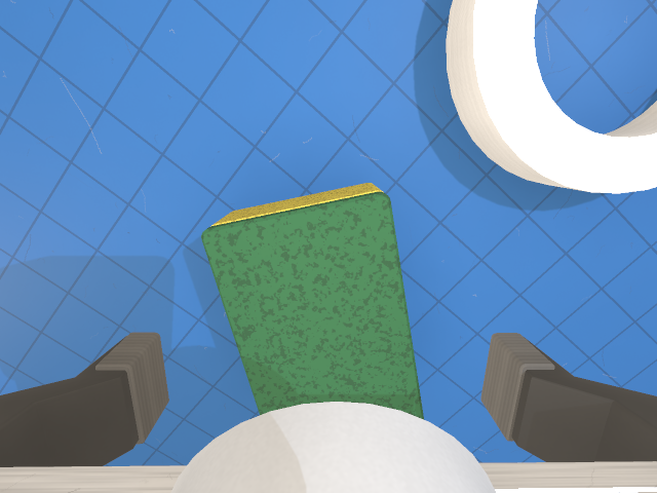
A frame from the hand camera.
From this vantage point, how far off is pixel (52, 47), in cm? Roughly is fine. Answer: 12 centimetres
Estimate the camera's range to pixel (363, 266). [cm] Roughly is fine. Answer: 11 centimetres
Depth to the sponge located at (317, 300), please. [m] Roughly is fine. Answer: 0.12 metres
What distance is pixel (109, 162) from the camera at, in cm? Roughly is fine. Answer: 14 centimetres
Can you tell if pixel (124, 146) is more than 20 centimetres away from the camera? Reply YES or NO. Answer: NO
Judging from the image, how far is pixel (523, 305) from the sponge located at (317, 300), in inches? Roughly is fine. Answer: 4 inches
